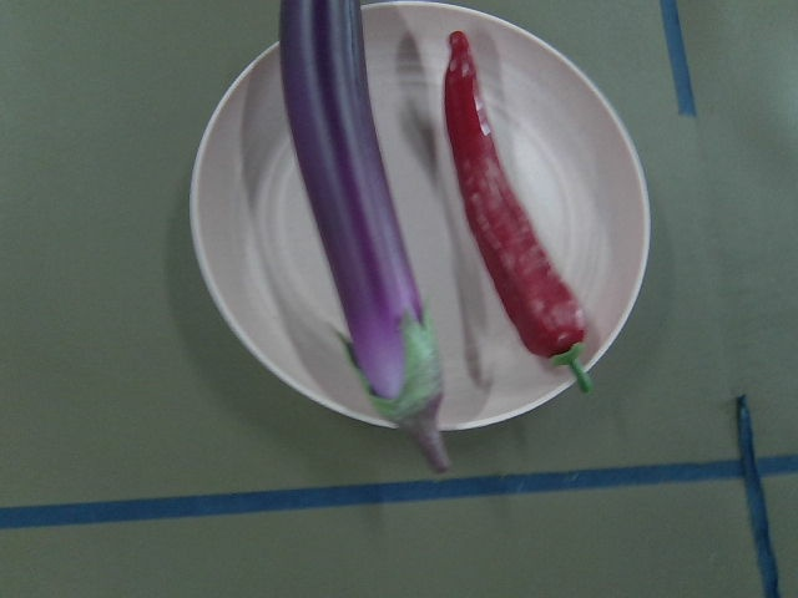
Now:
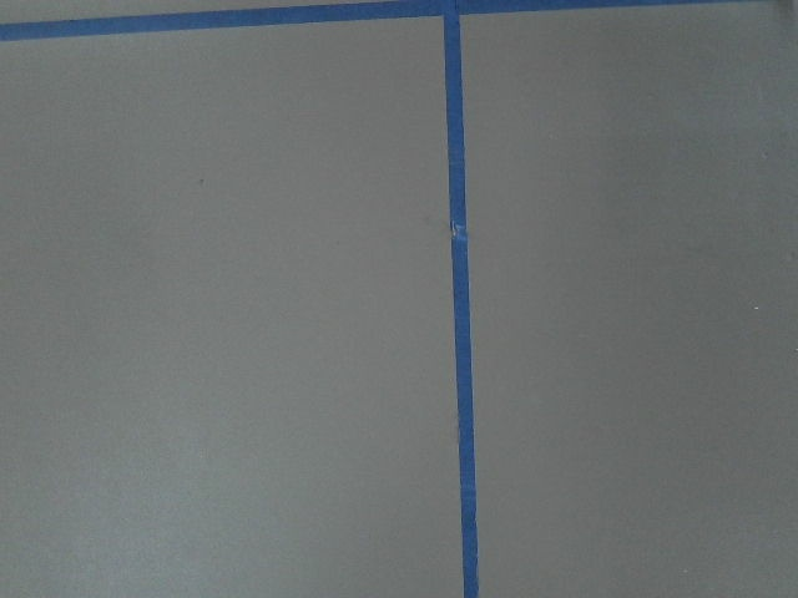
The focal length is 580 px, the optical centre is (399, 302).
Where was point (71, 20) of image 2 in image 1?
out of view
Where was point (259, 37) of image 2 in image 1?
out of view
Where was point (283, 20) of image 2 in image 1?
out of view
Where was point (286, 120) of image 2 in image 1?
out of view
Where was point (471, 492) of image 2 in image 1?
out of view
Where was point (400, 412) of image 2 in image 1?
out of view
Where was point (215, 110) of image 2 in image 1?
out of view
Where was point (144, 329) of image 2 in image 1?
out of view
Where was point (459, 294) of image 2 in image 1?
out of view
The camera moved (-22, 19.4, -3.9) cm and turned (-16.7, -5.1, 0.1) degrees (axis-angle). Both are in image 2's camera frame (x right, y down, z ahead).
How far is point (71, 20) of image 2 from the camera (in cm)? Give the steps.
Match in image 1: out of view, so can't triangulate
Depth by eye ≈ 35.2 cm
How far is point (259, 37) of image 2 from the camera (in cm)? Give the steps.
Match in image 1: out of view, so can't triangulate
Depth by eye ≈ 35.2 cm
